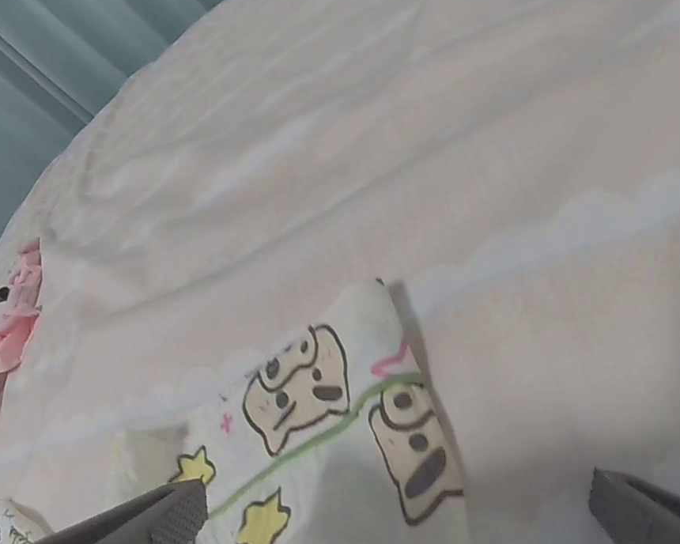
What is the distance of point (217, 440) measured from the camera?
14.8cm

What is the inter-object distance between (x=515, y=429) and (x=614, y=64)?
14.1cm

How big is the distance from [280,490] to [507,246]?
0.100m

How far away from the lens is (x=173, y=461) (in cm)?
15.5

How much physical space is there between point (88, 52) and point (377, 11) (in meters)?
1.267

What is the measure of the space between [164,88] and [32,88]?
1.005 meters

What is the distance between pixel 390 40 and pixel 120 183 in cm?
33.6

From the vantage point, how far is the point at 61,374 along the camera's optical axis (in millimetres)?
275

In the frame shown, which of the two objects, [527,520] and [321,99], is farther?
[321,99]

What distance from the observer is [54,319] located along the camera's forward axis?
34.8 centimetres

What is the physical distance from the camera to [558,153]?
0.123 m

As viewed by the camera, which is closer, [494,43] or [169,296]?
[494,43]

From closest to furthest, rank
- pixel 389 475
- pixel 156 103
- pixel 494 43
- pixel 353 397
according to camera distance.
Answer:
1. pixel 389 475
2. pixel 353 397
3. pixel 494 43
4. pixel 156 103

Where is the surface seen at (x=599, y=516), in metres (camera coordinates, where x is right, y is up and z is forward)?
(0.056, -0.054, 0.070)

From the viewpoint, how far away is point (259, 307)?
168 millimetres

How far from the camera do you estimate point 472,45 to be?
183 millimetres

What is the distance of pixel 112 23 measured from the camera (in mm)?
1048

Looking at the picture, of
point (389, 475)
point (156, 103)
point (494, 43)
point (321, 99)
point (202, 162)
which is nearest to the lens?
point (389, 475)

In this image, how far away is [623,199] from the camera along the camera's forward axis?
0.103 m

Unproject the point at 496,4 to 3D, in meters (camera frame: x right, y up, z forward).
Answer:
(0.084, 0.150, 0.193)

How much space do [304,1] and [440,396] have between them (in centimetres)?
46.6

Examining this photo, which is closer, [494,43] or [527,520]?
[527,520]

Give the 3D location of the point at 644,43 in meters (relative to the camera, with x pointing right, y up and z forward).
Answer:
(0.119, 0.093, 0.123)
